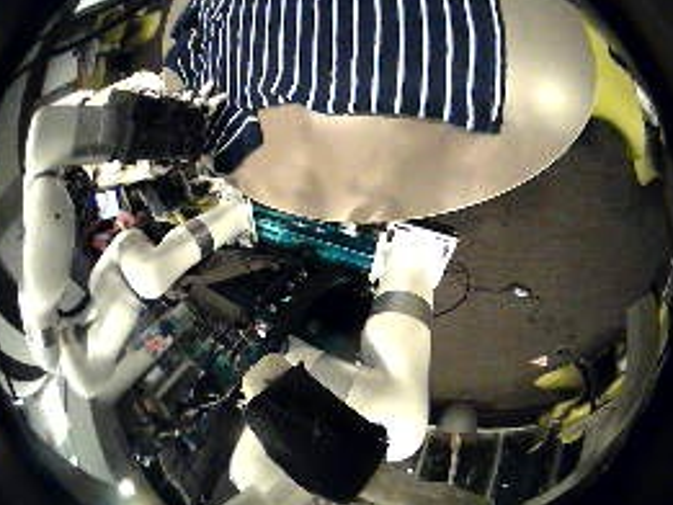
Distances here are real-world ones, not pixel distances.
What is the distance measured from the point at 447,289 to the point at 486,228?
0.48 meters

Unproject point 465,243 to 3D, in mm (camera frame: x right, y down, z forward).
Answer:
(714, -43, 967)

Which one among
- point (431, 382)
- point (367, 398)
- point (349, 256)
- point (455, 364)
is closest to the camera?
point (367, 398)

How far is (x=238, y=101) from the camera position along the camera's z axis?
250mm

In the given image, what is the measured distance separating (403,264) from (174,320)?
5117mm

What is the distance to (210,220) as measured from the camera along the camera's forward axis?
1.299ft

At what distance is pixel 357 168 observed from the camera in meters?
0.26

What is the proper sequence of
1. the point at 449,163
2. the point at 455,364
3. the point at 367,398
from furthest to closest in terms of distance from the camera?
the point at 455,364 > the point at 449,163 > the point at 367,398

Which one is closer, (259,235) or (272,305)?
(272,305)

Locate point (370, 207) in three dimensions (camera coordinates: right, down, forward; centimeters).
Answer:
(5.1, -6.8, 28.9)

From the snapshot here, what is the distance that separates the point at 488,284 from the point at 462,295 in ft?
0.59

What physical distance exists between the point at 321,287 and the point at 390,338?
7.39 inches

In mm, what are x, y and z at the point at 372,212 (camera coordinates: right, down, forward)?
(55, -61, 292)

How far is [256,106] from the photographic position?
0.813 ft

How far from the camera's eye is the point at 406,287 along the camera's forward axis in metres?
0.28

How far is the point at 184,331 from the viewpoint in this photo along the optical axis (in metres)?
3.50

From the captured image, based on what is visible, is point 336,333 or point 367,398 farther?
point 336,333

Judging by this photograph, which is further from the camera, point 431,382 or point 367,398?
point 431,382

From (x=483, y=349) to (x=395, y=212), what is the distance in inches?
69.59

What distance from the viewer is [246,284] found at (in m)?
0.46

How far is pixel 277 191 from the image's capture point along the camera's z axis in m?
0.34

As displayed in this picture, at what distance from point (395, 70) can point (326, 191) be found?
19.8 centimetres

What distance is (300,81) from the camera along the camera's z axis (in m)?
0.21
